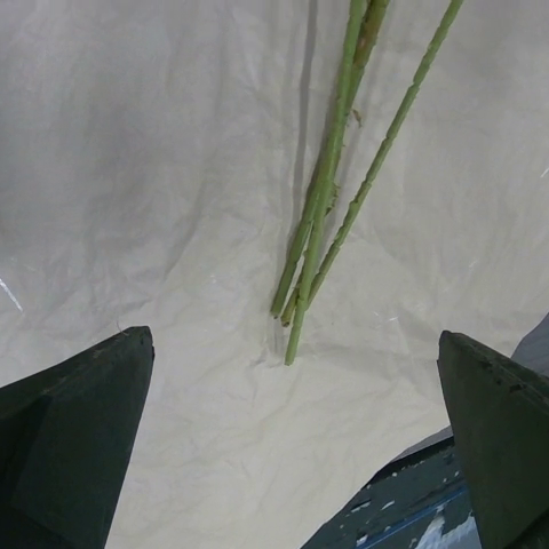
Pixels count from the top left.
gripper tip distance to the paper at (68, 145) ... 10.8 cm
